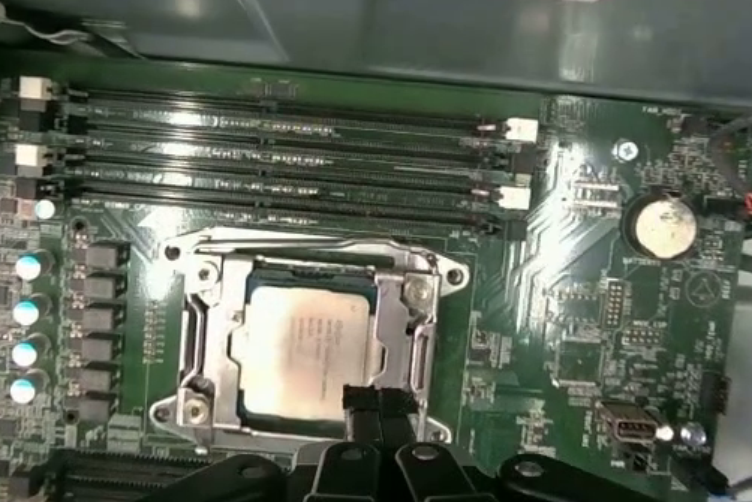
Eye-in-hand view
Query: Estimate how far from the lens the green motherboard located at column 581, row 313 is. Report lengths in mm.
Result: Roughly 202 millimeters from the viewpoint.
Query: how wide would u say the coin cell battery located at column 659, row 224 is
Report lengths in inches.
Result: 1 inch, roughly.
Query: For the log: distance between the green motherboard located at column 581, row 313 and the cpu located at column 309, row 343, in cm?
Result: I get 9 centimeters.
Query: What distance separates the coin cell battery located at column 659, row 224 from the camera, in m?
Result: It's about 0.19 meters away.
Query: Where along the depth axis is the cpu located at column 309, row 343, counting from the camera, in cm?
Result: I'd say 19 centimeters.
